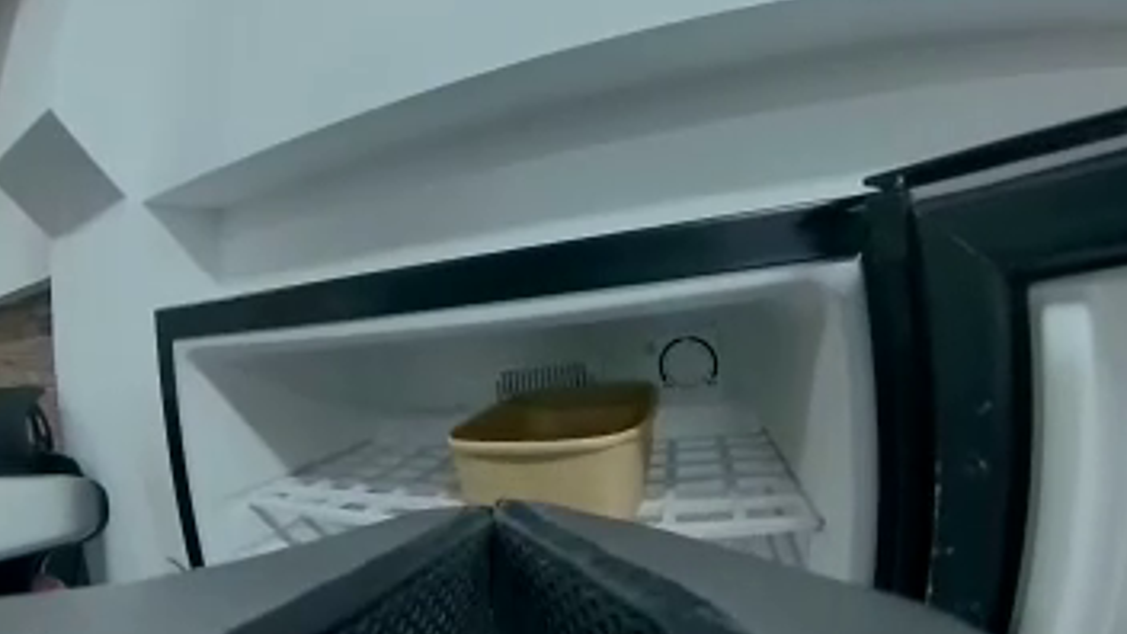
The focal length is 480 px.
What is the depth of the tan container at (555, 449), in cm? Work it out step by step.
Actual span ≈ 10.8 cm
Opposite edges: (449, 449), (651, 449)
Span in pixels = 651 − 449 = 202 px
Distance = focal length × actual span / span in pixels = 480 × 10.8 / 202 = 25.7 cm
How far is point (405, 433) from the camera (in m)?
0.457
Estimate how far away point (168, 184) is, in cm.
72.7
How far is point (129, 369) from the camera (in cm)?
73.0
